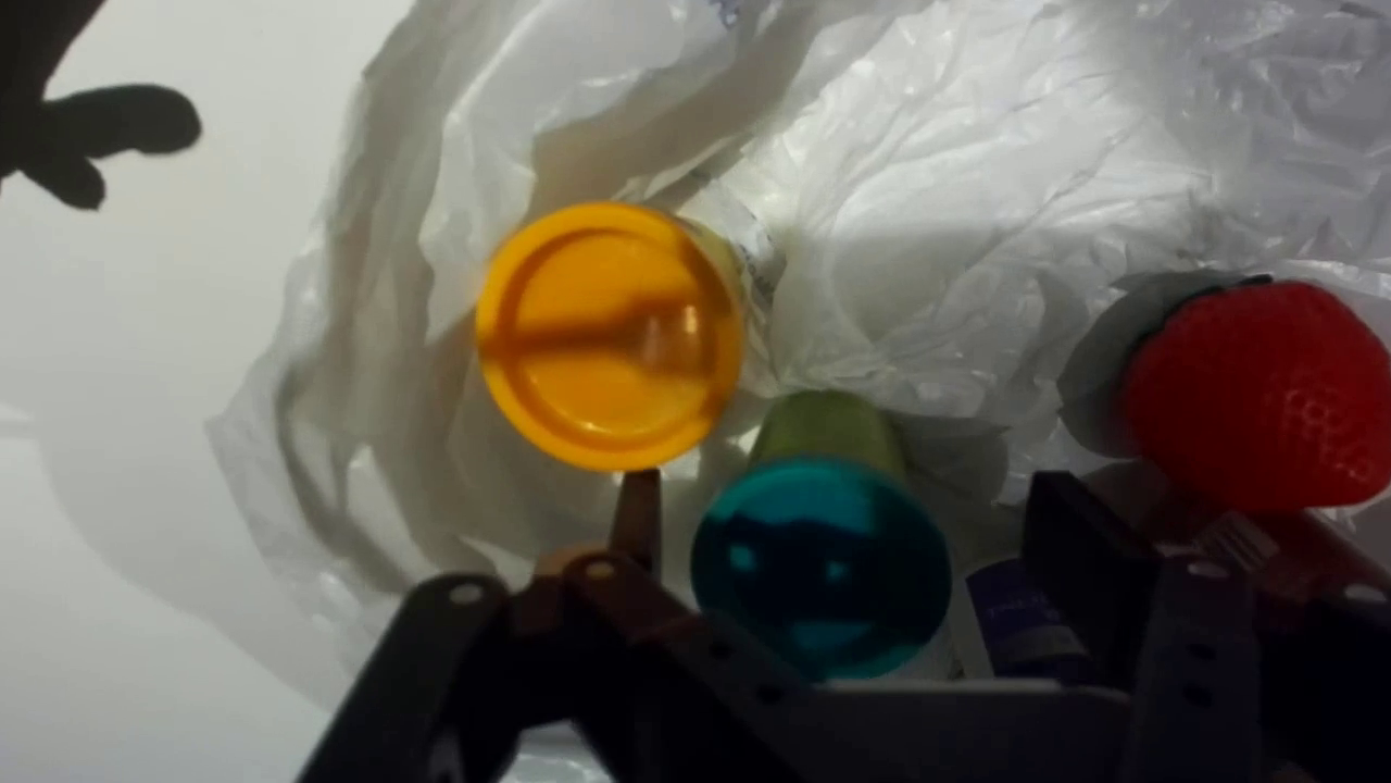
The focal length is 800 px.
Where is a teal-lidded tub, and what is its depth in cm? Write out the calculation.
Pixel: (822, 568)
Endpoints: (739, 476), (946, 612)
Size in pixels = √((946 - 739)² + (612 - 476)²) = 248 px
Actual size ≈ 4.7 cm
Distance from the camera = focal length × actual size / size in pixels = 800 × 4.7 / 248 = 15.2 cm
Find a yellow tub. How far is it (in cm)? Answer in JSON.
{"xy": [609, 337], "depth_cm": 14.5}
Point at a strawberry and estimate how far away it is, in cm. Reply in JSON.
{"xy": [1261, 396], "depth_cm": 14.1}
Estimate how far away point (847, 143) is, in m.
0.171
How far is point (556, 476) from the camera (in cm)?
20.4
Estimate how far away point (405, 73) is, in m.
0.125
